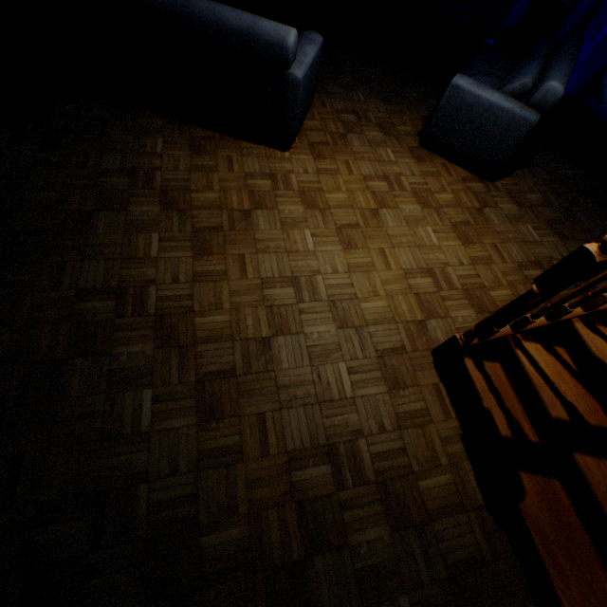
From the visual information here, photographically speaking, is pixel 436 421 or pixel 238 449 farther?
pixel 436 421

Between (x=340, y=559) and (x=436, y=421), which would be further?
(x=436, y=421)

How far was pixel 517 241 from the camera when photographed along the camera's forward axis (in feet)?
10.3

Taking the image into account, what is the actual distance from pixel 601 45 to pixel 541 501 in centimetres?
689

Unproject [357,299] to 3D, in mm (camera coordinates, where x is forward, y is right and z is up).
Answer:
(2438, 430, 34)

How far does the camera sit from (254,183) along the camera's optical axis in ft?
9.56

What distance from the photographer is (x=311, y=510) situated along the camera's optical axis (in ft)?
5.49

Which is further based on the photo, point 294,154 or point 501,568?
point 294,154

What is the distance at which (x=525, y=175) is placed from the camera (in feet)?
12.6

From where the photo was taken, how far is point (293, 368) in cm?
206

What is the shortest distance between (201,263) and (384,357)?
1560 millimetres

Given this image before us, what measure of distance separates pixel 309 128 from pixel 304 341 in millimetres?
2694

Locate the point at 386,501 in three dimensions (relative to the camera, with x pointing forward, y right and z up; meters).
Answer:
(1.76, 0.48, -1.14)

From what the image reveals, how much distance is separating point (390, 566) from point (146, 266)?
2.42 metres

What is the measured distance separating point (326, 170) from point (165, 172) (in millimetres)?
1582

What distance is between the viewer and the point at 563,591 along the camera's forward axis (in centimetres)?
153

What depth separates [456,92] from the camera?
3.15 m

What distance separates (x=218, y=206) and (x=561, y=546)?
3.22 meters

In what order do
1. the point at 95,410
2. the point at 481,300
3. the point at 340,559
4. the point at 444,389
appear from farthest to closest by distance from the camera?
the point at 481,300
the point at 444,389
the point at 95,410
the point at 340,559

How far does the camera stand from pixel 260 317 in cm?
221

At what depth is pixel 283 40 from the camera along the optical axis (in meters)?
2.39

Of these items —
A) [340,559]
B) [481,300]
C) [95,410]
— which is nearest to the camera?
[340,559]

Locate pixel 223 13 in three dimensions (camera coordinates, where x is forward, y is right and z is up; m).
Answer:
(2.36, -0.62, 2.26)
